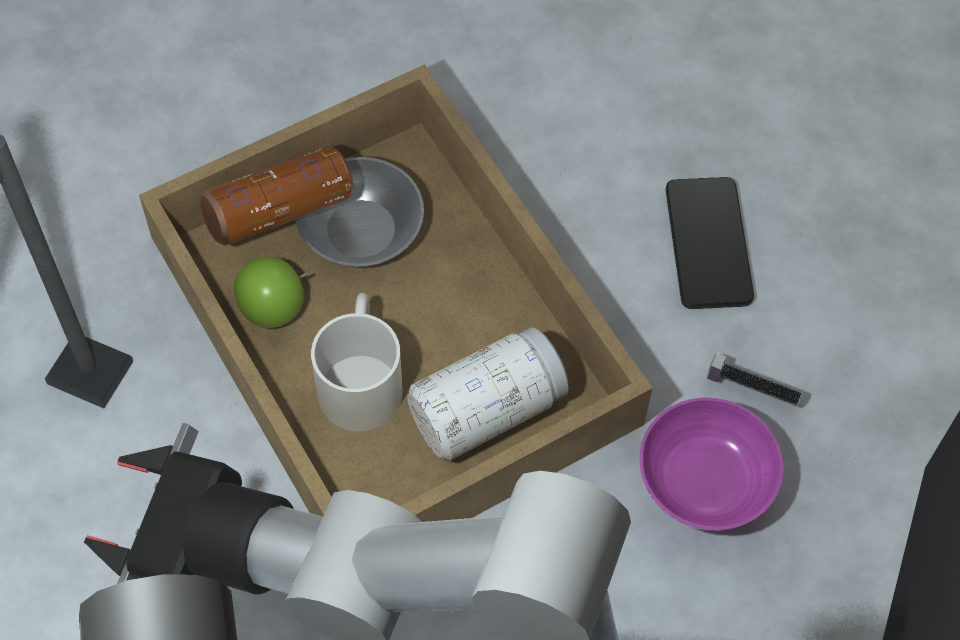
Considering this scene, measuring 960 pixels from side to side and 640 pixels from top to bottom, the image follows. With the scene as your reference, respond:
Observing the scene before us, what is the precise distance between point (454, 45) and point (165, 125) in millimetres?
303

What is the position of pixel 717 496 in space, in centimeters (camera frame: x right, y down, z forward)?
(20.9, 15.5, 148.9)

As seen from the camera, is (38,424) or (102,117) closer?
(38,424)

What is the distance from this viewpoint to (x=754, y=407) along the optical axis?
5.040 ft

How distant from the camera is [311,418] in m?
1.52

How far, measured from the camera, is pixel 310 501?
1439 mm

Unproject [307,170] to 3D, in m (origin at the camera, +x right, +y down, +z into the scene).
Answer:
(-0.157, -0.136, 1.545)

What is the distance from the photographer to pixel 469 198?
5.370 feet

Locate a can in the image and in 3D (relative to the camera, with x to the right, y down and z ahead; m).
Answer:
(276, 195), at (-0.184, -0.112, 1.529)

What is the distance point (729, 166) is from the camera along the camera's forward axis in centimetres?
166.2

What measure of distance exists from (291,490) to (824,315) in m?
0.52

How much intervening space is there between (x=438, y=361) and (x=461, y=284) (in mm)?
84

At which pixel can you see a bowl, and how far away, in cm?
[367,217], 162.0 cm

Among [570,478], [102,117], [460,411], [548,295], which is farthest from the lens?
[102,117]

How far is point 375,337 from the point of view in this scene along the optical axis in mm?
1510

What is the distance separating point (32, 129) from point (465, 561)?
864 mm

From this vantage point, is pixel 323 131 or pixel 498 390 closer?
pixel 498 390

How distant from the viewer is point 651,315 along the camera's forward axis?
1.58 meters

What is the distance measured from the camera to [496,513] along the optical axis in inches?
58.39
